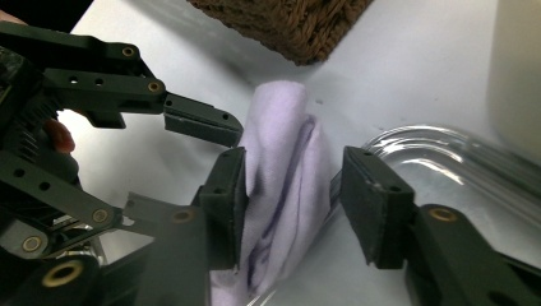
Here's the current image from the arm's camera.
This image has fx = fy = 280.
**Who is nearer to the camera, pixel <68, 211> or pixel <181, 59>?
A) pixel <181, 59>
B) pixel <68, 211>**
B

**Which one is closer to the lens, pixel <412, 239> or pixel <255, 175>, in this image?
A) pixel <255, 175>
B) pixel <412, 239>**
B

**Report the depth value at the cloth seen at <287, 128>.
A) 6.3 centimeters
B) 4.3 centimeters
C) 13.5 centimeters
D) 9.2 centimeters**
D

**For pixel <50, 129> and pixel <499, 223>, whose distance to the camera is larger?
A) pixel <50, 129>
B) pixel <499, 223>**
A

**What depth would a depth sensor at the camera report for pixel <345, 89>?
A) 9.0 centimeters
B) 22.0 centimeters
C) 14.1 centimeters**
C

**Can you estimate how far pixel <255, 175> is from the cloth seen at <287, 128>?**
1.9 centimeters.

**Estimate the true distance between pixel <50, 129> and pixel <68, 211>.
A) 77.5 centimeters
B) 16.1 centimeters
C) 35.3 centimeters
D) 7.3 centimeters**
D

